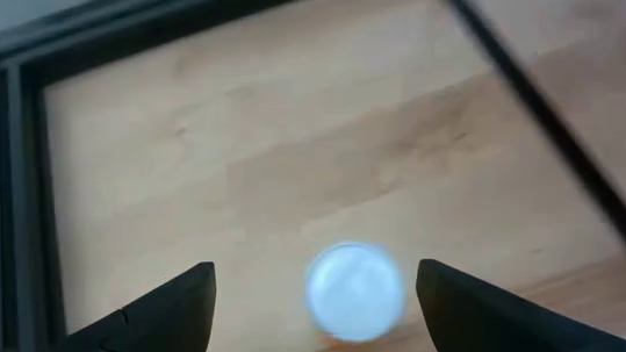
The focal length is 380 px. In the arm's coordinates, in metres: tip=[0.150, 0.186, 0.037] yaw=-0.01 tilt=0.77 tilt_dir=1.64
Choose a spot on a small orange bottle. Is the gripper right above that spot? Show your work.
Small orange bottle: at (355, 292)
Going straight down, the gripper lands at: (316, 278)
Offset right in the image ≈ 0.010 m
Offset up in the image ≈ -0.006 m
Image right, in the arm's axes = (cos(yaw), sin(yaw)) = (cos(-0.01), sin(-0.01)) = (1.000, -0.010)
Image up, in the arm's axes = (-sin(yaw), cos(yaw)) = (0.010, 1.000)
Move = offset right × image right + offset up × image up = 0.010 × (1.000, -0.010) + (-0.006) × (0.010, 1.000) = (0.010, -0.006) m
New position = tip + move = (0.150, 0.186) + (0.010, -0.006) = (0.160, 0.180) m
Distance to move = √(0.010² + (-0.006)²) = 0.012 m
Lined up (within 0.02 m)? 0.012 < 0.02, so yes
